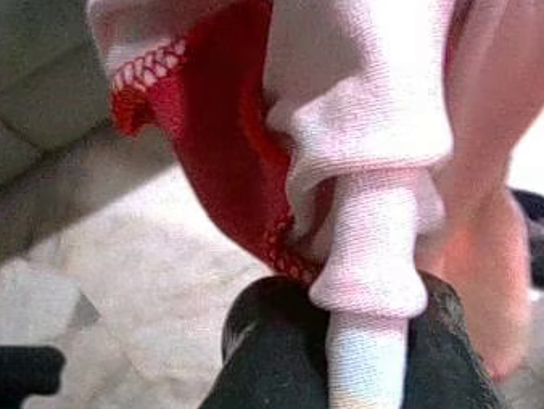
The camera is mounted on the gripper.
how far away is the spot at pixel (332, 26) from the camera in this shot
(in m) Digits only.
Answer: 0.071
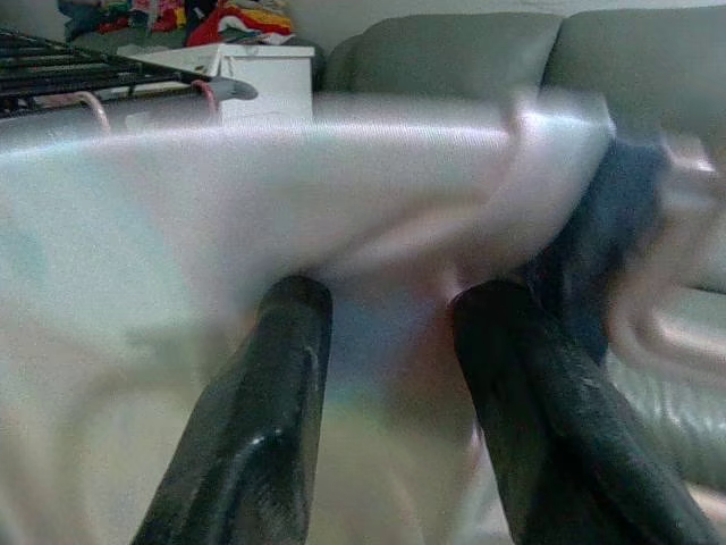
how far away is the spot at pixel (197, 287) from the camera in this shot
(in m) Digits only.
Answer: 0.099
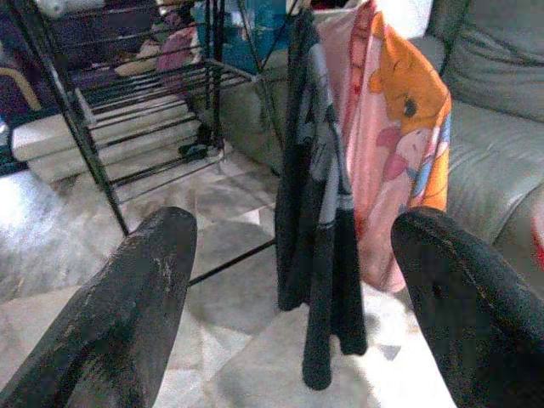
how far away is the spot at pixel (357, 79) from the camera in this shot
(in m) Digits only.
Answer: 0.576
